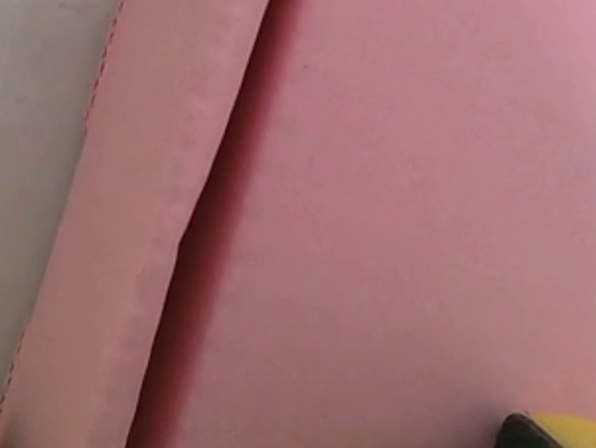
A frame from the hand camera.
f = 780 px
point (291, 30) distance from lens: 79mm
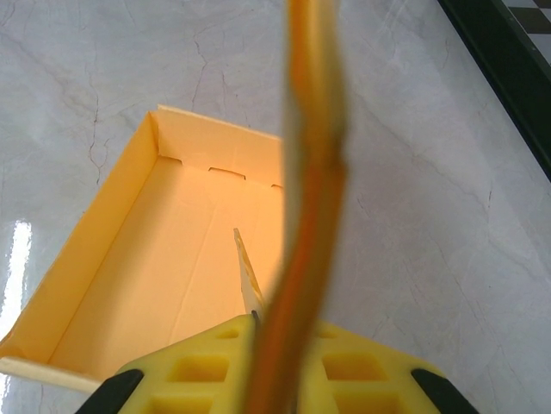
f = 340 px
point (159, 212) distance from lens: 212mm
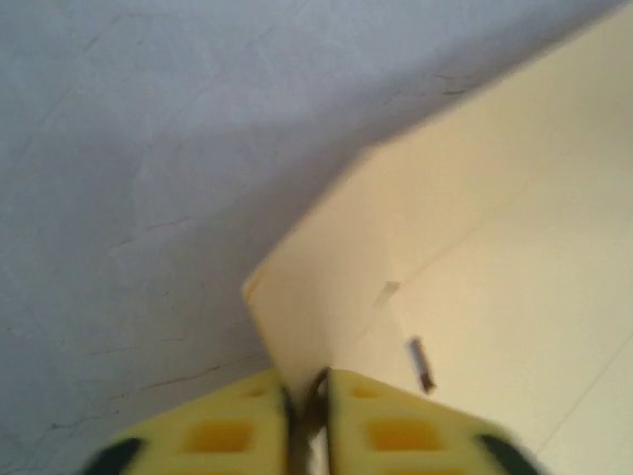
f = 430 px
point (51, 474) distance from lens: 81mm
